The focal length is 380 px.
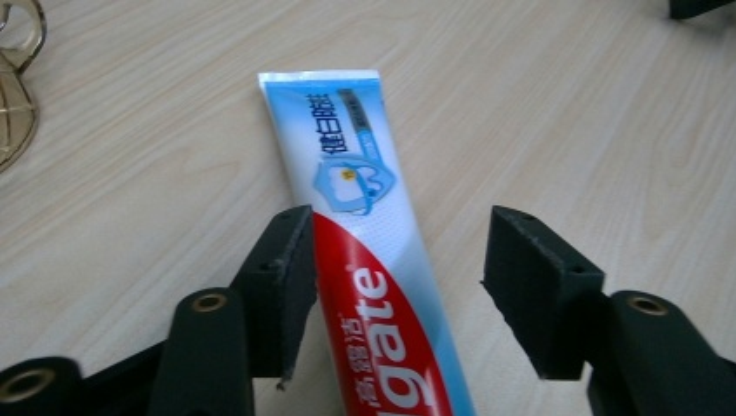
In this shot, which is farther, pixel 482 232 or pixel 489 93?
pixel 489 93

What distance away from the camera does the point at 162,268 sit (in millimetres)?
144

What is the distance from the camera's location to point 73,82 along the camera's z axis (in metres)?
0.175

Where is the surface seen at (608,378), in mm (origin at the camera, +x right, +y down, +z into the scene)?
(41, 29, 64)

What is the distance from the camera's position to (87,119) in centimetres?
16.8

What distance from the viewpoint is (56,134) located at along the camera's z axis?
0.163 metres

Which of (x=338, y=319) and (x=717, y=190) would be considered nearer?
(x=338, y=319)

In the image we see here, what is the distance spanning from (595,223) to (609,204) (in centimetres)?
1.5

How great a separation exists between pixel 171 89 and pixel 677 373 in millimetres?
204

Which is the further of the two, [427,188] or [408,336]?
[427,188]

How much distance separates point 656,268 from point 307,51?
0.202 m

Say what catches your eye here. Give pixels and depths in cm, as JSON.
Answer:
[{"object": "toothpaste tube", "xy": [366, 235], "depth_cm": 13.2}]

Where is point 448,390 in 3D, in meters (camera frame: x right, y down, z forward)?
(0.024, 0.055, 0.113)

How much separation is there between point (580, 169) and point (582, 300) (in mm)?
142

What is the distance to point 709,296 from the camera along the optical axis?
16.9 centimetres

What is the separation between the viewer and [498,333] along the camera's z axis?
0.150 metres

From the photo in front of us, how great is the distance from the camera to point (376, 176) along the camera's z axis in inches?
5.79

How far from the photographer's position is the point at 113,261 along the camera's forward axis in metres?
0.143
